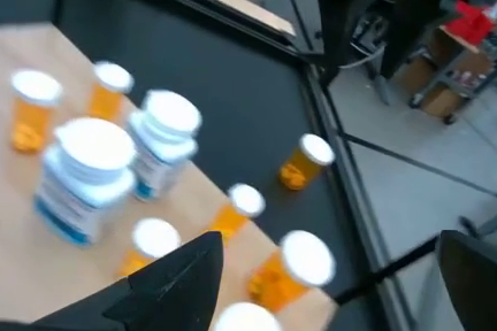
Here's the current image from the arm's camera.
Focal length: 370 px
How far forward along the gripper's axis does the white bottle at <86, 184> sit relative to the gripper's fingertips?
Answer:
111 millimeters along the approach axis.
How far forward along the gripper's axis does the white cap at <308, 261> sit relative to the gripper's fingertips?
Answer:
147 millimeters along the approach axis.
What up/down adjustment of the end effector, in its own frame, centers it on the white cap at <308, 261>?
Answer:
Move 100 millimeters down.
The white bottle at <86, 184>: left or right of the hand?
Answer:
Left, I think.
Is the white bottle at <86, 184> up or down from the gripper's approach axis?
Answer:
It's down.
